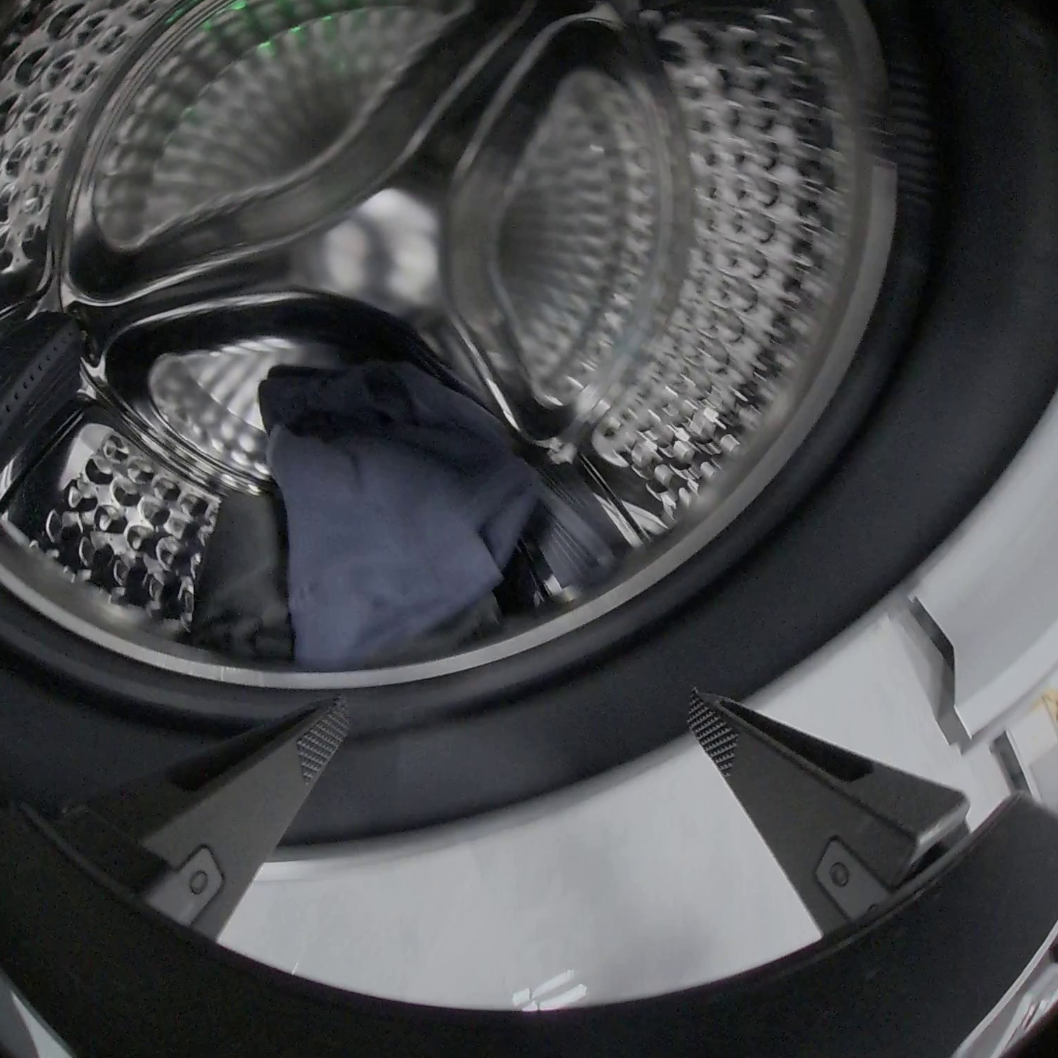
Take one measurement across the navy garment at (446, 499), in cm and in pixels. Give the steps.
Physical size ≈ 12.6 cm
Edges: (287, 521), (537, 487)
Size in pixels = √((537 - 287)² + (521 - 487)²) = 252 px
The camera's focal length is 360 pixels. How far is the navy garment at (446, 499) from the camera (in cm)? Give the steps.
Distance = focal length × physical size / size in pixels = 360 × 12.6 / 252 = 18.0 cm
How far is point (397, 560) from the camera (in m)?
0.154
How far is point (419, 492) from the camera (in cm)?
16.7
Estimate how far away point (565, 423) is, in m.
0.351
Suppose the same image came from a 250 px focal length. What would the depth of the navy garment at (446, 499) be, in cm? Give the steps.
Distance = focal length × physical size / size in pixels = 250 × 12.6 / 252 = 12.5 cm
